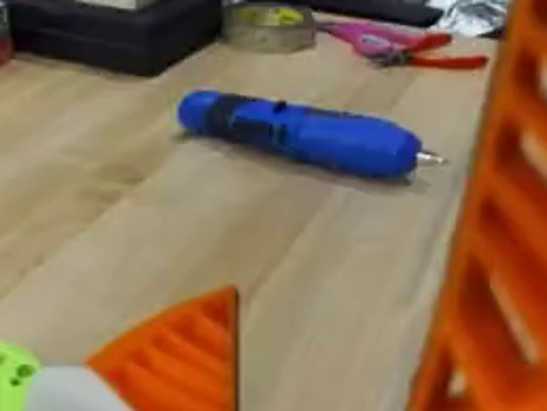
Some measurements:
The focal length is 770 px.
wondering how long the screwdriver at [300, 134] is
22.5 centimetres

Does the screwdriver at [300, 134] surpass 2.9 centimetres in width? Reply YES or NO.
YES

